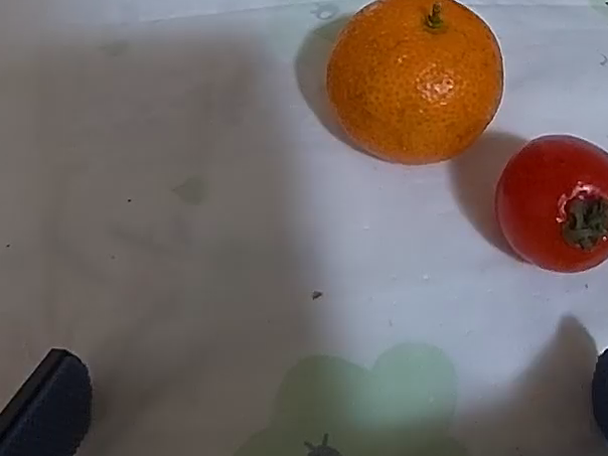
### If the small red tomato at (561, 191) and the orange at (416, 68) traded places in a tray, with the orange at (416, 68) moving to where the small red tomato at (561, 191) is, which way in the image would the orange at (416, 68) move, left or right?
right

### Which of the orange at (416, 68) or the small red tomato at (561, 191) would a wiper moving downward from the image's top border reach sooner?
the orange

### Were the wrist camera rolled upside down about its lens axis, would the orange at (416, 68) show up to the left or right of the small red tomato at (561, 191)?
right

